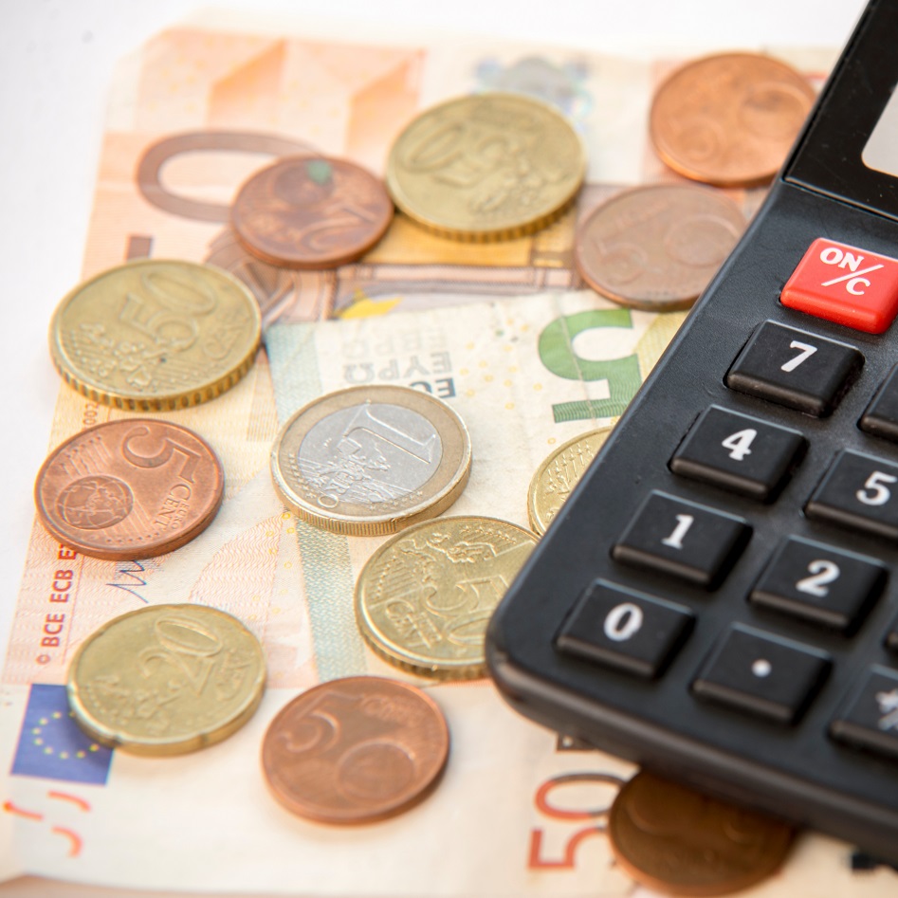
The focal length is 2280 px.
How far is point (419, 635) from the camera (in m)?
0.246
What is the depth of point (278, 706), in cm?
24.5
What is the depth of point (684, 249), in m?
0.285
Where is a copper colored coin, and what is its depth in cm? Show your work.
Pixel: (128, 488)
Opposite edges: (34, 502), (221, 477)
Size in the image = √((221 − 34)² + (502 − 477)²) = 189 px
Real size ≈ 2.1 cm
Depth = focal length × real size ÷ size in the image = 2280 × 2.1 ÷ 189 = 25.3 cm
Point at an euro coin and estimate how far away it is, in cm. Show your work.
Pixel: (155, 335)
Opposite edges: (50, 346), (261, 324)
Size in the image = √((261 − 50)² + (346 − 324)²) = 212 px
Real size ≈ 2.6 cm
Depth = focal length × real size ÷ size in the image = 2280 × 2.6 ÷ 212 = 28.0 cm
